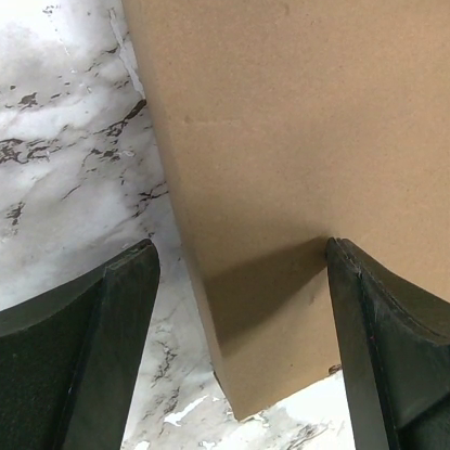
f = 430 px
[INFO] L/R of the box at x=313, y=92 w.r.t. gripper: Right
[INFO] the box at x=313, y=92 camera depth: 0.129 meters
